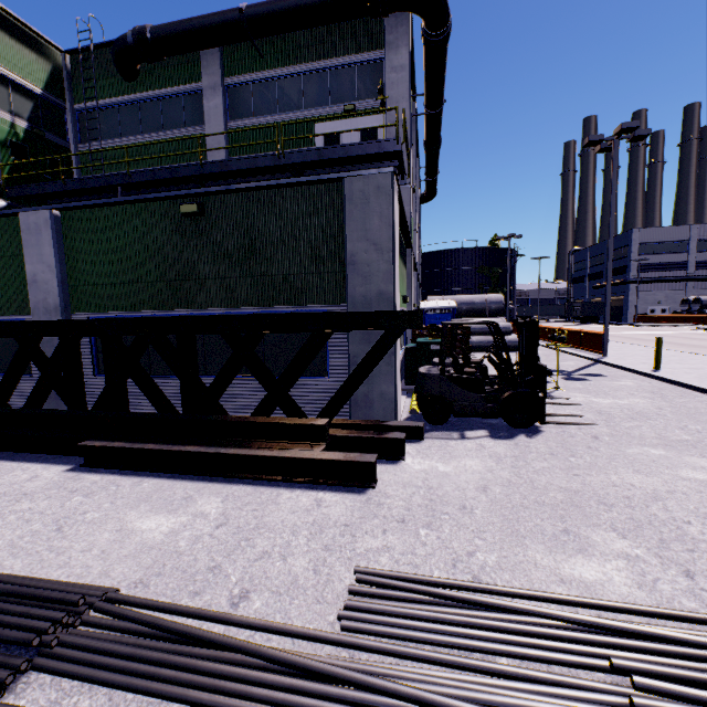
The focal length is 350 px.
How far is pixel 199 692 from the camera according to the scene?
223 cm

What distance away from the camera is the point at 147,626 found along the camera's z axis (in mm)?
2707

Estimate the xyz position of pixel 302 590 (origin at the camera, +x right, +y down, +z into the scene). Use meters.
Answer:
(-0.45, 2.10, 3.13)

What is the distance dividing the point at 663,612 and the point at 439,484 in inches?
101

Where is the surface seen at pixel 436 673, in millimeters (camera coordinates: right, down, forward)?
(544, 2087, 2307)

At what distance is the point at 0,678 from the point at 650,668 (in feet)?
13.5

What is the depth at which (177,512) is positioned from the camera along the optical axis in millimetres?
4465

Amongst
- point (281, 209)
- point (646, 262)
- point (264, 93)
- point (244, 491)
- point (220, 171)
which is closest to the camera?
point (244, 491)

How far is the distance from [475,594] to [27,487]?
20.6ft

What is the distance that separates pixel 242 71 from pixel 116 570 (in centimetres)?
1868

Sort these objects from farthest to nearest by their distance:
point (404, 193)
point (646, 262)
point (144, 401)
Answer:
1. point (646, 262)
2. point (404, 193)
3. point (144, 401)

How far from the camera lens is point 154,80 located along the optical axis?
16.1 metres

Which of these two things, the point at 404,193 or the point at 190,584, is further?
the point at 404,193

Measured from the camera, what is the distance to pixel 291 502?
4.63 meters

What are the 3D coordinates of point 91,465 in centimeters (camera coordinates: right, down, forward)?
(-437, 187, 589)

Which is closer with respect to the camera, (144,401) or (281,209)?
(281,209)

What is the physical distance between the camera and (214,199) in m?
7.65

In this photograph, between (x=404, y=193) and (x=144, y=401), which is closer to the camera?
(x=144, y=401)

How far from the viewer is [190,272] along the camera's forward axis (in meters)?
7.96

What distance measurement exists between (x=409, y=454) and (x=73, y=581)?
4.56 metres

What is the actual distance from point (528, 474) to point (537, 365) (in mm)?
2895

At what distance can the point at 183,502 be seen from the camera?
4.70m

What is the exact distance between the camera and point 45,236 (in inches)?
330
